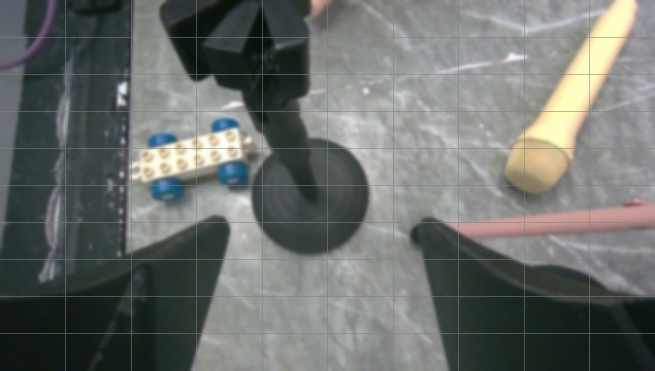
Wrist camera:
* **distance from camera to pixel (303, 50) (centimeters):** 11
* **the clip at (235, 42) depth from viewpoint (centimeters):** 11
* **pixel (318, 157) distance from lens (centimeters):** 32
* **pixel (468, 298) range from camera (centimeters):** 10
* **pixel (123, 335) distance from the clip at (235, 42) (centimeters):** 9
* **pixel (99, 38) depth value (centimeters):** 39
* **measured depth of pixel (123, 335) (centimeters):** 8
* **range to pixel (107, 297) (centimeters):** 7
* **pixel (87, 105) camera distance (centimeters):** 36
